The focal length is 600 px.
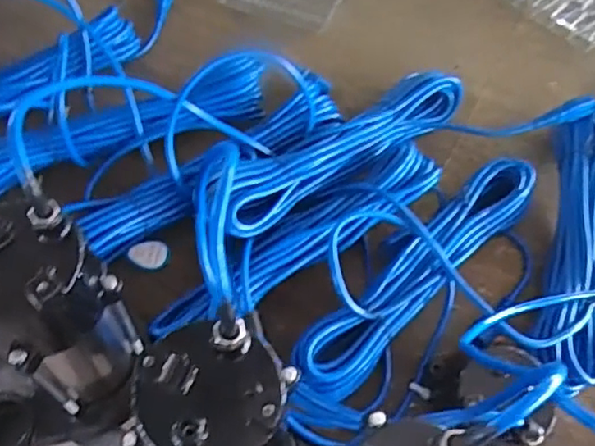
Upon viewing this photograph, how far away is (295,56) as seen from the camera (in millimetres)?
847

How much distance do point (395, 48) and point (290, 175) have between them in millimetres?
322

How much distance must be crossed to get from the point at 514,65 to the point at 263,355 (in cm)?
63.3

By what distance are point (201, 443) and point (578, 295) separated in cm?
42.0

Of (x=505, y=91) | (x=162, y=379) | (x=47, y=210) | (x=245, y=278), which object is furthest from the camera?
(x=505, y=91)

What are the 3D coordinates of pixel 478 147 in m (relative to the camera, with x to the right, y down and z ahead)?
(0.221, -0.092, 0.748)

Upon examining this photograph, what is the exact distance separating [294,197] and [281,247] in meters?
0.058

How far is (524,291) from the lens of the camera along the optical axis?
64.4 cm

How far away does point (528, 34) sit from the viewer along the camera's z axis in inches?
33.46

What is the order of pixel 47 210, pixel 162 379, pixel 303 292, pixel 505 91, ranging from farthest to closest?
pixel 505 91 > pixel 303 292 > pixel 47 210 > pixel 162 379

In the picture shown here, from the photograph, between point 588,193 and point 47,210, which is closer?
point 47,210

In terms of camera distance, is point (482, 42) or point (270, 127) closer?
point (270, 127)

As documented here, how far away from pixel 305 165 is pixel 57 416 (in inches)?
13.50

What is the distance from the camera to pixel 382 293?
1.894ft

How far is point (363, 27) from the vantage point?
0.841 meters

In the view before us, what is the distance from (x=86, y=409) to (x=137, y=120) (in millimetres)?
315

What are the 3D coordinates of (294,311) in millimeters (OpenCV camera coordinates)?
(-4, 92, 619)

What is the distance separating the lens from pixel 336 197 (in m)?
0.636

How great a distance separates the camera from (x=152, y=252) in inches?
25.25

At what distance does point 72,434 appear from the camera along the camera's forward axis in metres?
0.516

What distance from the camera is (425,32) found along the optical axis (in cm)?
82.9

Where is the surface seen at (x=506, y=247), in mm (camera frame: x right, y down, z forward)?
(229, 27, 668)

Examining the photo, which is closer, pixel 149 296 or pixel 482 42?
pixel 149 296
